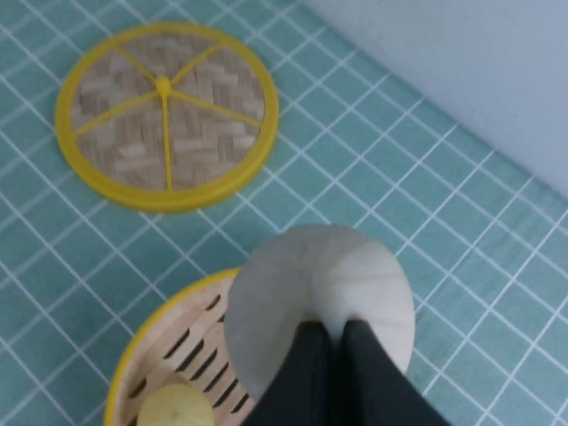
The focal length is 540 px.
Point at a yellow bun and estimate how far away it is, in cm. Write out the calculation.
Position in the image: (177, 407)
Edge pixels: (142, 404), (210, 404)
Size in the image = 210 - 142 = 68 px
Actual size ~ 5.0 cm
Distance from the camera = focal length * actual size / size in the image = 540 * 5.0 / 68 = 39.7 cm
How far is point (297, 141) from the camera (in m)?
0.580
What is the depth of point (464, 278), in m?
0.518
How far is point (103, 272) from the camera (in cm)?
50.5
